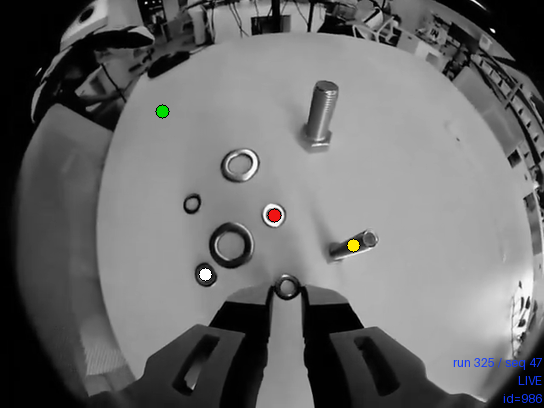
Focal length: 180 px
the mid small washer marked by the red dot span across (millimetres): 18
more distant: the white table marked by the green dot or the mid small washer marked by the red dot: white table
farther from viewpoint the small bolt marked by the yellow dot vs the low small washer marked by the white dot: low small washer
